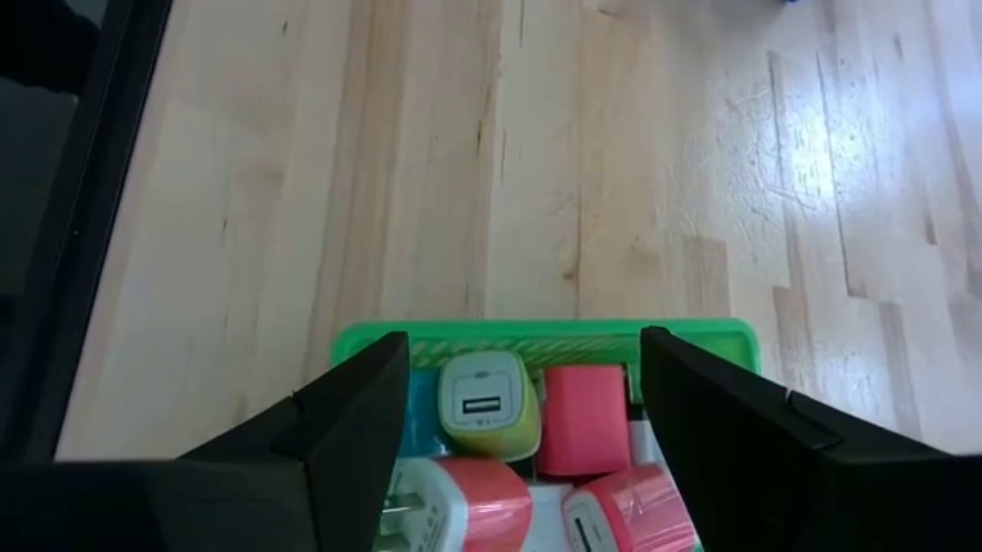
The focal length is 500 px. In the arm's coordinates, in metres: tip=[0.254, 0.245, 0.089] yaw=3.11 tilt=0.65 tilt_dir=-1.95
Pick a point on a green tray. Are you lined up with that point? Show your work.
Green tray: at (536, 331)
Spot straight below the gripper: (478, 370)
Gap right in the picture ~ 0.018 m
Gap up in the picture ~ 0.012 m
Picture right, in the arm's axes = (cos(yaw), sin(yaw)) = (cos(3.11), sin(3.11)) = (-1.000, 0.032)
Picture up, in the arm's axes = (-sin(yaw), cos(yaw)) = (-0.032, -1.000)
Move = gap right * picture right + gap up * picture up = 0.018 * (-1.000, 0.032) + 0.012 * (-0.032, -1.000) = (-0.018, -0.011) m
New position = tip + move = (0.254, 0.245) + (-0.018, -0.011) = (0.236, 0.234) m
Distance to move = sqrt((-0.018)**2 + (-0.011)**2) = 0.021 m
Lined up (within 0.02 m)? 0.021 >= 0.02, so no
